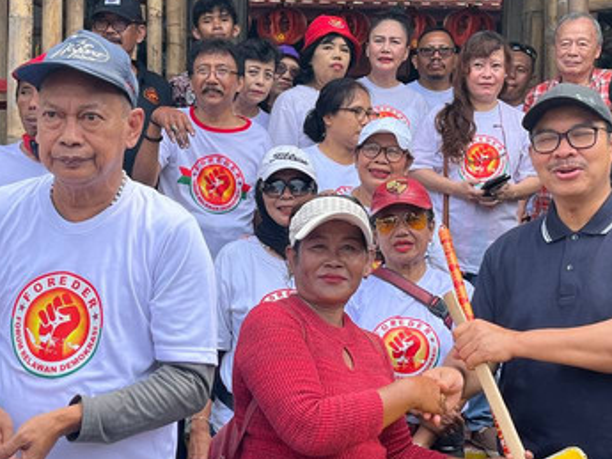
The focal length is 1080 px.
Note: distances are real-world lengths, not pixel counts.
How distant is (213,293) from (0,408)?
0.55 meters

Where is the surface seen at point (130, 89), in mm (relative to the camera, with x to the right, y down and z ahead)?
(-402, -321, 2449)

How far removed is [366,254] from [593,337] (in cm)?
57

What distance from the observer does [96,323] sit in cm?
239

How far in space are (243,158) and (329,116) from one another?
404 millimetres

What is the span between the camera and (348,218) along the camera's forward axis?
2.62 meters

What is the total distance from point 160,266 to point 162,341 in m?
0.17

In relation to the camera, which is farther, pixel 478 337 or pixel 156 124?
pixel 156 124

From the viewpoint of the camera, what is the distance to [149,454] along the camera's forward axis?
2.43 m

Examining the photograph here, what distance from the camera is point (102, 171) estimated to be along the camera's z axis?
7.89ft

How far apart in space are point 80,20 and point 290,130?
1.41 meters

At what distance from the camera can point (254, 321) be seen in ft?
8.57

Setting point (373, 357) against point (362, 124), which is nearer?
point (373, 357)

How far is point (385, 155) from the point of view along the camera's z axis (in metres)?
4.07

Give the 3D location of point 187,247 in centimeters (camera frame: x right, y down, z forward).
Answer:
(-27, 4, 245)

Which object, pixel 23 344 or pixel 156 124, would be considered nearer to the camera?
pixel 23 344

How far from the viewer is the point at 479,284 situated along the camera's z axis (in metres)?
2.98

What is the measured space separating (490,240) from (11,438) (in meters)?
2.85

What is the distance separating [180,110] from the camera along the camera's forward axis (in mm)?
4582

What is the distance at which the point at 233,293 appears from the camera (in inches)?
146

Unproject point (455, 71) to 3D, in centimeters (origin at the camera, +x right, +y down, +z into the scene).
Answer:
(67, -72, 494)
